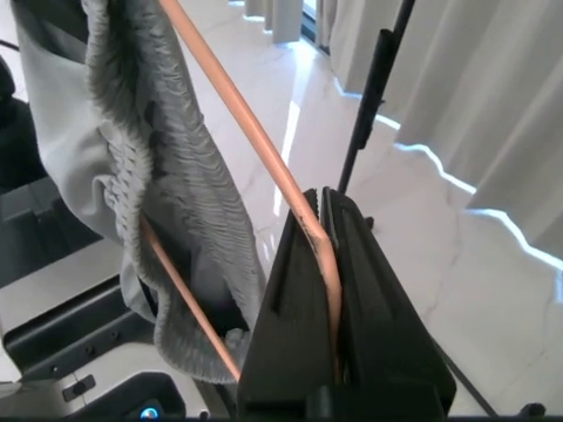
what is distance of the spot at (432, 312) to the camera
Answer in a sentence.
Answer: The spot at (432, 312) is at a depth of 46.0 inches.
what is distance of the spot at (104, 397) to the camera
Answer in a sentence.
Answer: The spot at (104, 397) is at a depth of 13.1 inches.
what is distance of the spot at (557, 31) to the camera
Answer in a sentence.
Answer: The spot at (557, 31) is at a depth of 39.7 inches.
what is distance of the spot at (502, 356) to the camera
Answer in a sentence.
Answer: The spot at (502, 356) is at a depth of 43.3 inches.
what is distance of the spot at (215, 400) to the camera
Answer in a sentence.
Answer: The spot at (215, 400) is at a depth of 13.6 inches.
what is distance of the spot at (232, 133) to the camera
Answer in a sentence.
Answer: The spot at (232, 133) is at a depth of 63.3 inches.
